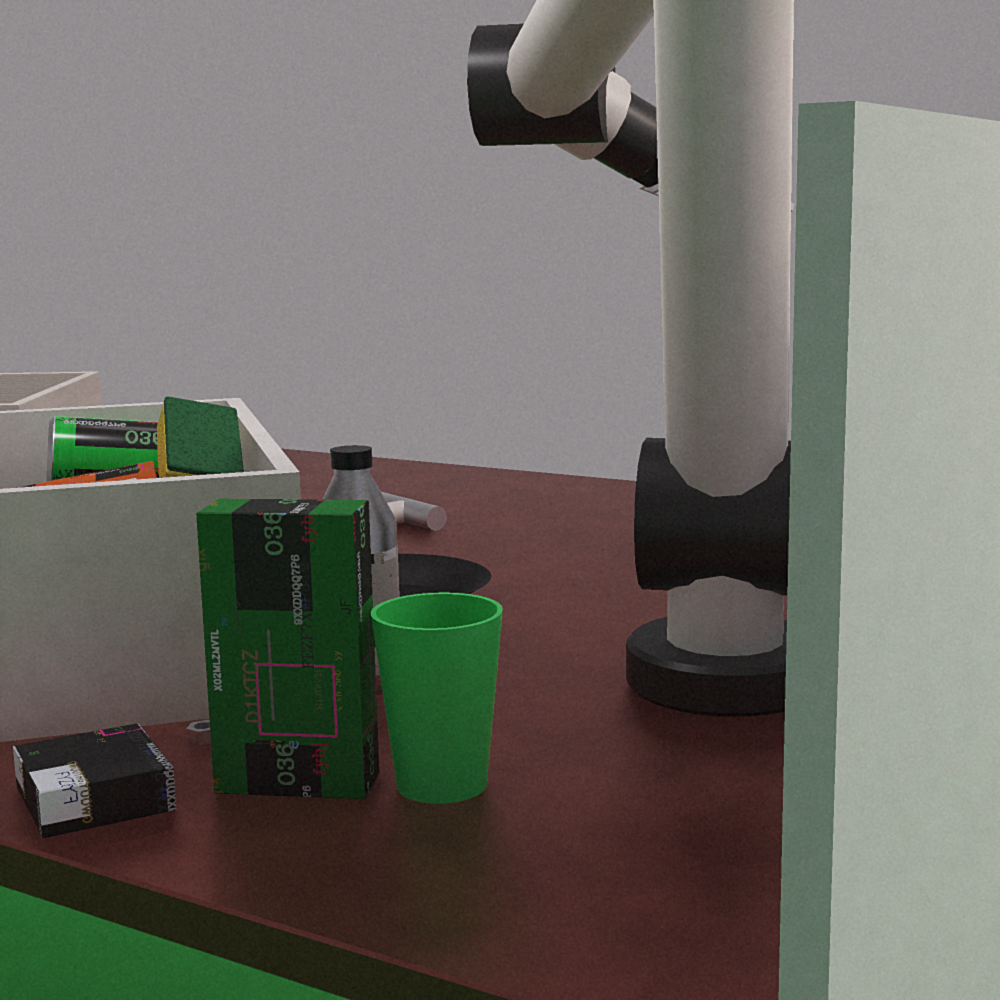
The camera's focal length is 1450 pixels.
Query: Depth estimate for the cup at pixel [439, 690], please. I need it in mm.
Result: ~840 mm
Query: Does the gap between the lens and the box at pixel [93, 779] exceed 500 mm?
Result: Yes
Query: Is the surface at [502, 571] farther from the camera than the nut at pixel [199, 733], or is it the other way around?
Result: The surface at [502, 571]
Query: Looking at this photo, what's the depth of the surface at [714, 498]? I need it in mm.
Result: ~985 mm
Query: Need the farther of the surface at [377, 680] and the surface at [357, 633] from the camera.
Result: The surface at [377, 680]
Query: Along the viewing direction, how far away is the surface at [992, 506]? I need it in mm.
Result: ~738 mm
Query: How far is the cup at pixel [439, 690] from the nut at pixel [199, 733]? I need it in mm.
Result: ~207 mm
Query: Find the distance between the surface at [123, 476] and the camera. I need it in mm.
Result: ~1133 mm
